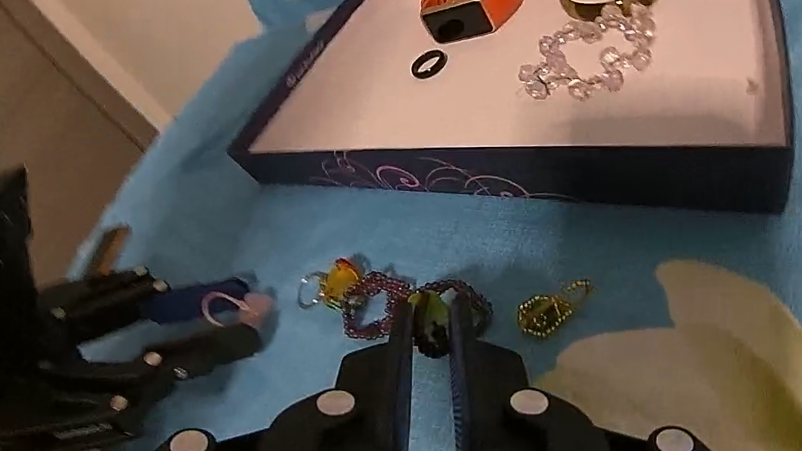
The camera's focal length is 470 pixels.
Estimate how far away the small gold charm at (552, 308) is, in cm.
15.1
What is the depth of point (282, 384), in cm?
18.6
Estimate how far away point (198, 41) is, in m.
0.804
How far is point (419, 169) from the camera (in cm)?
19.4
